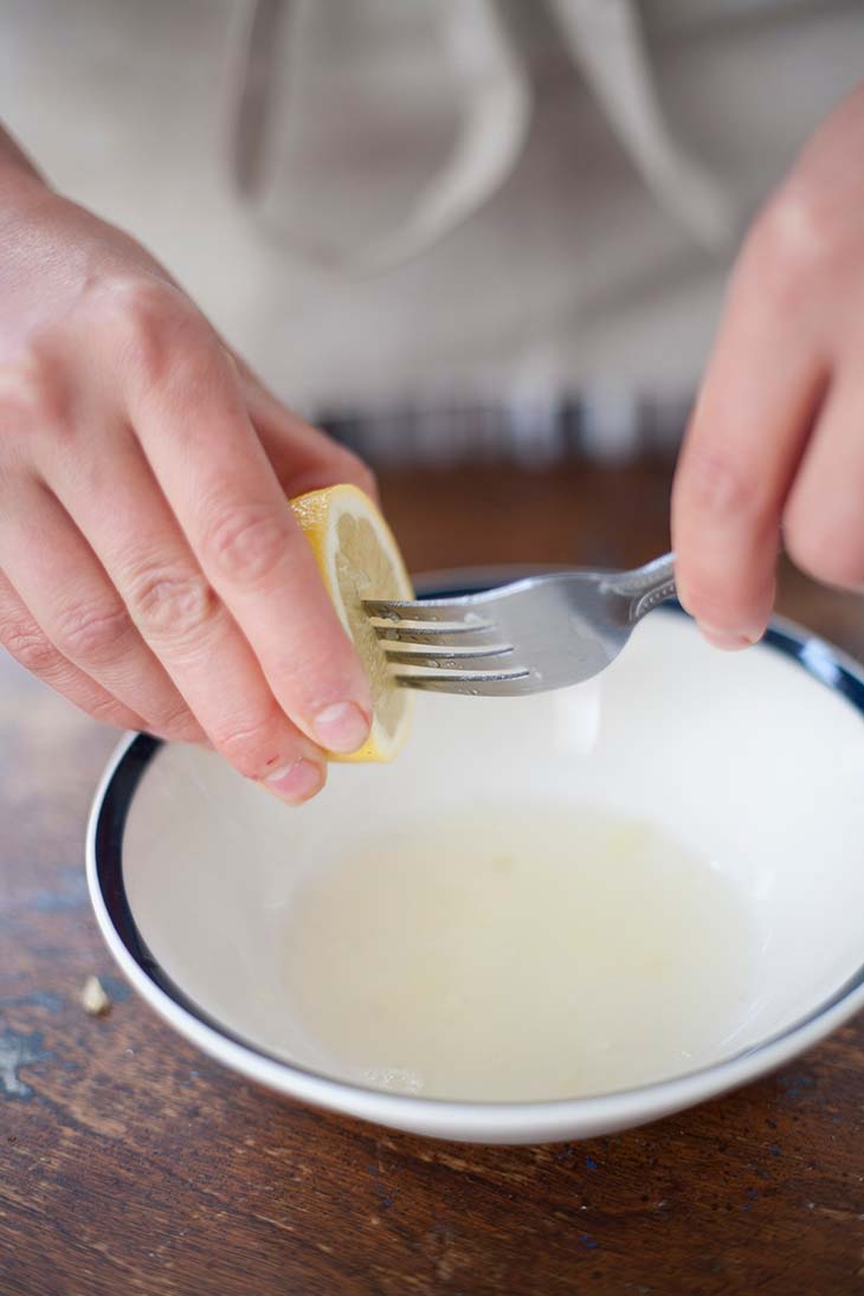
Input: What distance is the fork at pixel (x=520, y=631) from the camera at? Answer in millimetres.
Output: 386 millimetres
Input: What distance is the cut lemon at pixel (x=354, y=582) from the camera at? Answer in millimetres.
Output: 398 millimetres
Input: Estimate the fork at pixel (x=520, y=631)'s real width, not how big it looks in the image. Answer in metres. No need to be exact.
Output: 0.02 metres
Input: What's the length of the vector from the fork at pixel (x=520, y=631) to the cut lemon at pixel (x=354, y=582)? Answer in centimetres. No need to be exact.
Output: 4 centimetres
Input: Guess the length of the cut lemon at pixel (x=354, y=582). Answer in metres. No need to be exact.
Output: 0.06 metres
